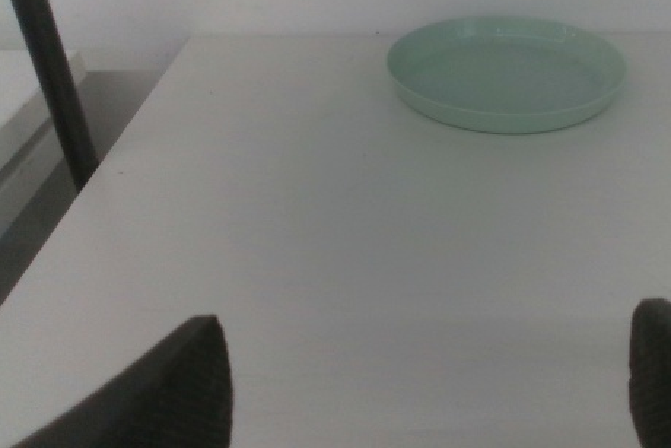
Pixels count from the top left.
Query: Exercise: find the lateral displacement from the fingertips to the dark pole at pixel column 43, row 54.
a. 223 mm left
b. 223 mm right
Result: a. 223 mm left
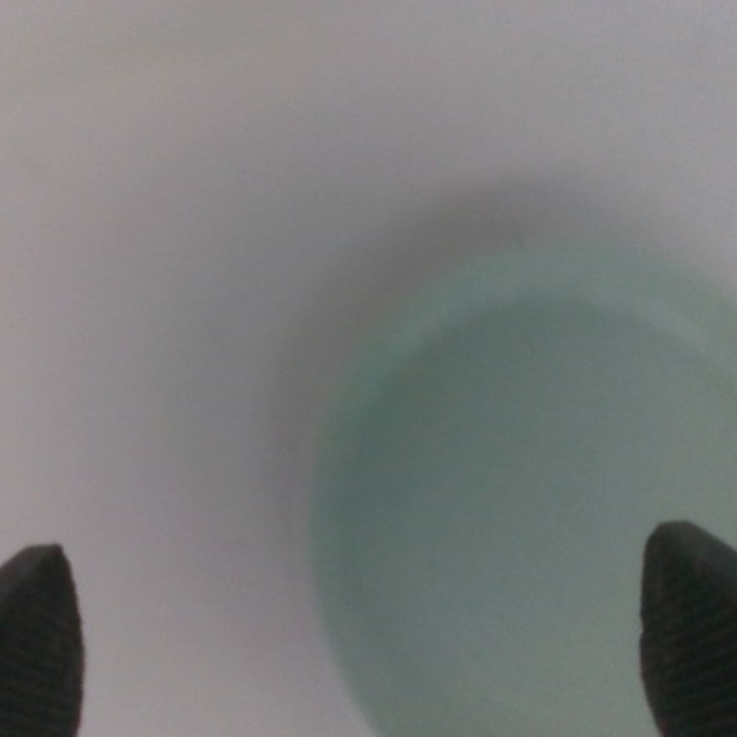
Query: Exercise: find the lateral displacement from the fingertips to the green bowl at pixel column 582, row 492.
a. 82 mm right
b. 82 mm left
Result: a. 82 mm right
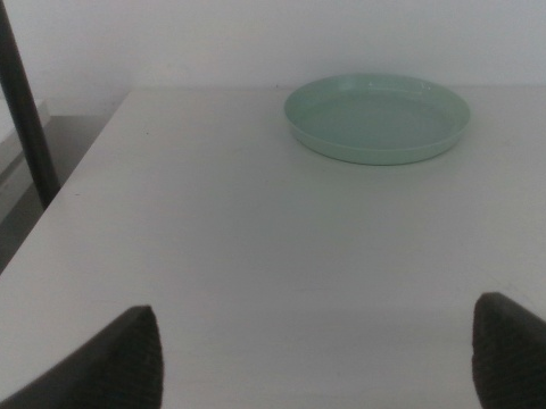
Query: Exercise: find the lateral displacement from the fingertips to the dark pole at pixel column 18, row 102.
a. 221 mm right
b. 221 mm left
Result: b. 221 mm left
